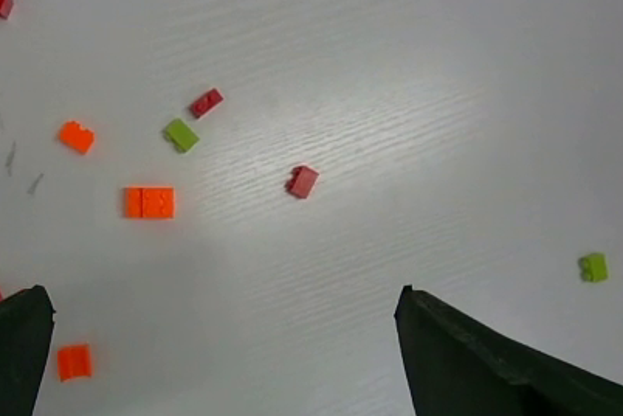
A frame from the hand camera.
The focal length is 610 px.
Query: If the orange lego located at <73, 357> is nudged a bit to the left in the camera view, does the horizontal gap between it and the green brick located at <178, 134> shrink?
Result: no
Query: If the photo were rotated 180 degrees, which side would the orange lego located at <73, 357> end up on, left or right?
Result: right
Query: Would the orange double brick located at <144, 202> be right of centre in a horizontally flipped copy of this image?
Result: yes
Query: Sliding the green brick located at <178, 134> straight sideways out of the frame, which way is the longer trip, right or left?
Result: right
